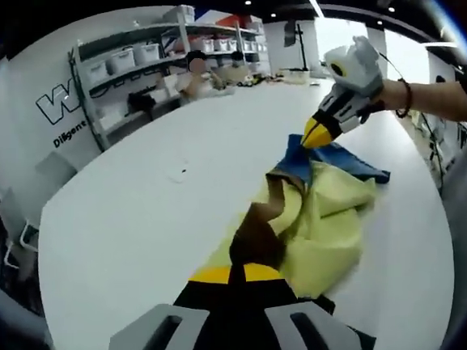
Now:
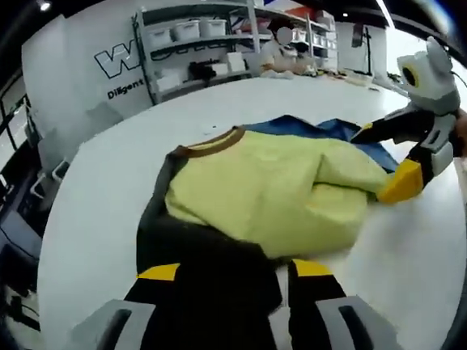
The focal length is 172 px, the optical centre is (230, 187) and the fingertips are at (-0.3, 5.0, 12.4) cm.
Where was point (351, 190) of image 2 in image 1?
[347, 211]
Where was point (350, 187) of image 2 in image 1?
[345, 210]
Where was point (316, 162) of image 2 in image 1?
[314, 201]
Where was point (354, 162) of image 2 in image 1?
[340, 184]
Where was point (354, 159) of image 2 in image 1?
[340, 181]
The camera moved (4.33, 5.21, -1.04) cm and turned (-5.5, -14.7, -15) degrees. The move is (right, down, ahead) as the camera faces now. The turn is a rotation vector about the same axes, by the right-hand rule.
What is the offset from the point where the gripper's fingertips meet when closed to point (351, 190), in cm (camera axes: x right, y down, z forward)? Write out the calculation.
Match in image 1: (347, 211)
Lens distortion: large, but it mostly cancels out here
Corrected for the turn = (347, 211) rotated by (5.5, 14.7, 15) degrees = (412, 241)
Shift in x = 412 − 351 = 61 px
Pixels from centre = 412 − 230 = 182 px
Depth = (focal length × move right − pixels from centre × move ahead) / shift = (172 × 4.33 − 182 × (-1.04)) / 61 = (744.76 − (-189.28)) / 61 = 934.04 / 61 = 15.3 cm
Right of the camera ≈ 13.1 cm
Down from the camera ≈ 0.3 cm
Offset = (right, down, depth) − fingertips = (13.1, 0.3, 15.3) − (-0.3, 5.0, 12.4) = (13.4, -4.7, 2.9) cm
Is that point where the fingertips would close? no
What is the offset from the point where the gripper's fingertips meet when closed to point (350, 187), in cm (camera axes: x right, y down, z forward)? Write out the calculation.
Match in image 1: (345, 210)
Lens distortion: large, but it mostly cancels out here
Corrected for the turn = (345, 210) rotated by (5.5, 14.7, 15) degrees = (409, 239)
Shift in x = 409 − 350 = 59 px
Pixels from centre = 409 − 230 = 179 px
Depth = (focal length × move right − pixels from centre × move ahead) / shift = (172 × 4.33 − 179 × (-1.04)) / 59 = (744.76 − (-186.16)) / 59 = 930.92 / 59 = 15.8 cm
Right of the camera ≈ 13.3 cm
Down from the camera ≈ 0.1 cm
Offset = (right, down, depth) − fingertips = (13.3, 0.1, 15.8) − (-0.3, 5.0, 12.4) = (13.6, -4.9, 3.4) cm
Is that point where the fingertips would close? no
